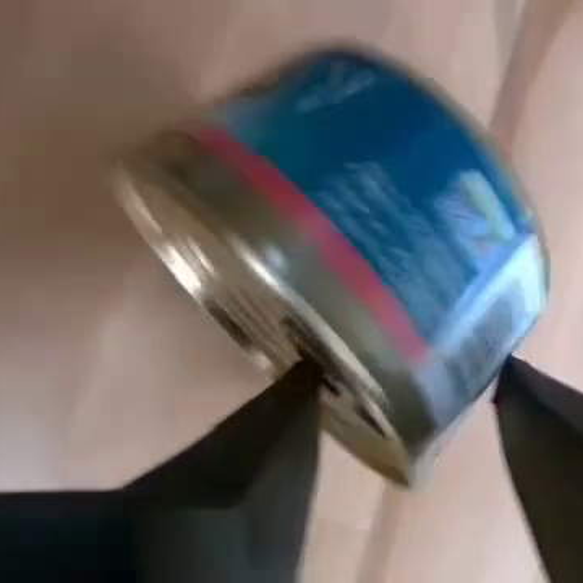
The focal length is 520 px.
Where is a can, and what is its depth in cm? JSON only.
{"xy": [326, 208], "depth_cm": 7.7}
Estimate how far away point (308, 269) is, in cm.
7.5
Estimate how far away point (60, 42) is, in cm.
14.3
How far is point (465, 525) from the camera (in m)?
0.165
